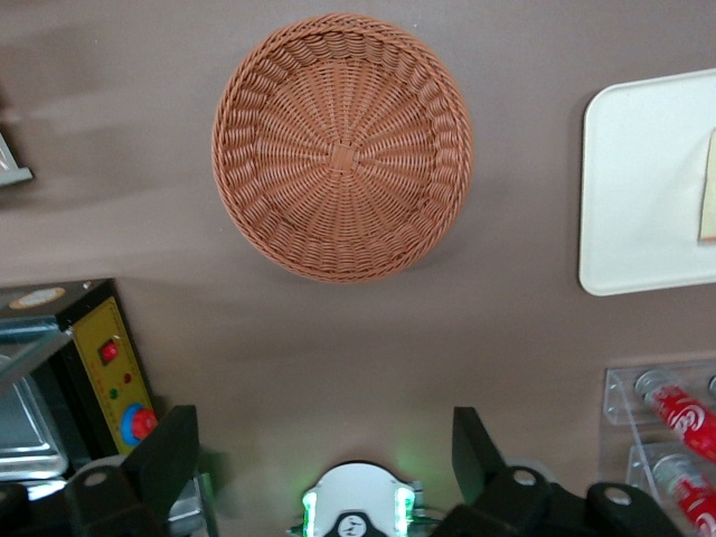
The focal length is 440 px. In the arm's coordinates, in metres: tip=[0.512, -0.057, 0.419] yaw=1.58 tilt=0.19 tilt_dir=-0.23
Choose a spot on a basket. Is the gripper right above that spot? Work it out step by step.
Basket: pixel (342, 147)
Going straight down, the gripper lands at: (363, 205)
Offset right in the image ~ -0.024 m
Offset up in the image ~ 0.071 m
Image right, in the arm's axes = (cos(yaw), sin(yaw)) = (cos(1.58), sin(1.58)) = (-0.009, 1.000)
Image up, in the arm's axes = (-sin(yaw), cos(yaw)) = (-1.000, -0.009)
Move = offset right * image right + offset up * image up = -0.024 * (-0.009, 1.000) + 0.071 * (-1.000, -0.009) = (-0.071, -0.025) m
Target = tip + move = (0.512, -0.057) + (-0.071, -0.025) = (0.441, -0.082) m
Distance to move = sqrt((-0.071)**2 + (-0.025)**2) = 0.075 m
Lined up (within 0.02 m)? 0.075 >= 0.02, so no
